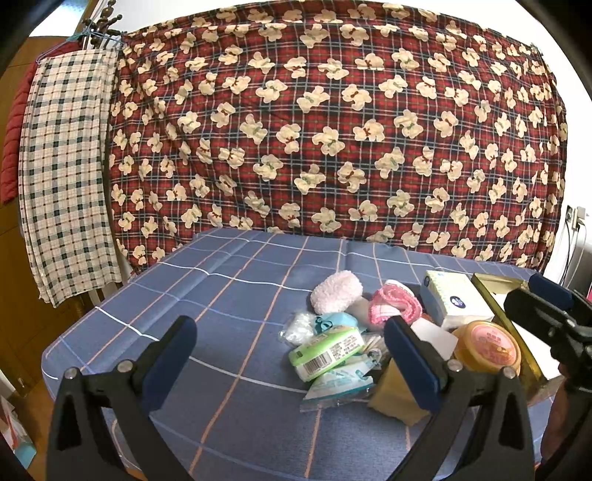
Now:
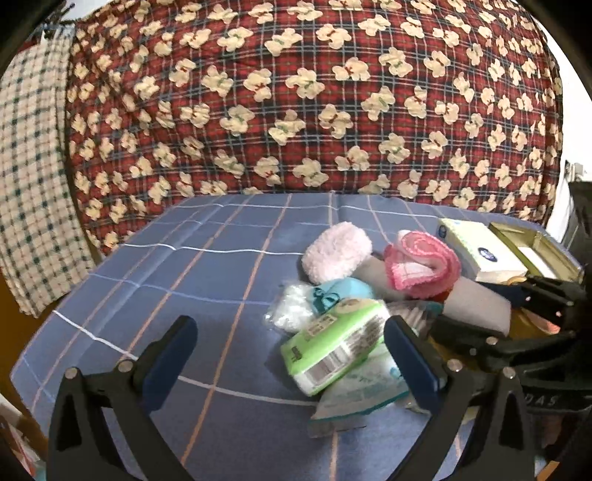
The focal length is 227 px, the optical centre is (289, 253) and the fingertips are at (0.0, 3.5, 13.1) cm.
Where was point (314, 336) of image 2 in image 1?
[312, 345]
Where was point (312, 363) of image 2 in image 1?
[308, 359]
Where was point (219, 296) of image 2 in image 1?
[245, 316]
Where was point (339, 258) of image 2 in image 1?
[336, 298]
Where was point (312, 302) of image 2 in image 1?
[314, 326]
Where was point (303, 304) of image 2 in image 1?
[307, 327]
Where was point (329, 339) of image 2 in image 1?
[320, 347]
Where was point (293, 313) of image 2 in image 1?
[300, 333]
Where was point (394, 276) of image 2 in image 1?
[372, 314]
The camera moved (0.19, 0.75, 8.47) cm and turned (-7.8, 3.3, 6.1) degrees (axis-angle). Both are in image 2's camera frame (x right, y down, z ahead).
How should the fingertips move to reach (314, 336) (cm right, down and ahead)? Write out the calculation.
In image 1: (312, 345)
Lens distortion: too large to triangulate
Depth ~ 13.1 cm
Right of the camera ~ 1.5 cm
Down from the camera ~ 5.1 cm
From the fingertips = (right, down, depth) - fingertips = (1.5, 5.1, 13.1) - (0.0, 3.5, 13.1) = (1.5, 1.6, 0.0) cm
Between the fingers? maybe
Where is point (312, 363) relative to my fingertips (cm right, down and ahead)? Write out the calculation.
In image 1: (308, 359)
Lens distortion: too large to triangulate
Depth ~ 11.5 cm
Right of the camera ~ 1.3 cm
Down from the camera ~ 6.1 cm
From the fingertips = (right, down, depth) - fingertips = (1.3, 6.1, 11.5) - (0.0, 3.5, 13.1) = (1.3, 2.6, -1.6) cm
Between the fingers? no
